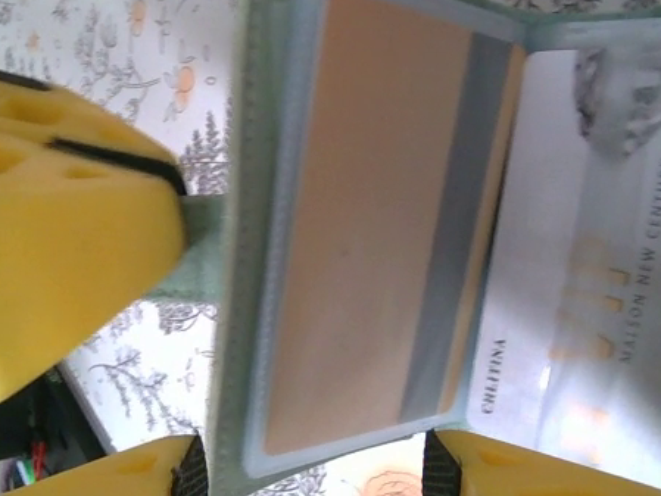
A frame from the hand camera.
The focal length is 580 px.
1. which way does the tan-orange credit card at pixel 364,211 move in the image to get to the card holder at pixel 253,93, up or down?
up
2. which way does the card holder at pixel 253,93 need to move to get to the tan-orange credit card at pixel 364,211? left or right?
right
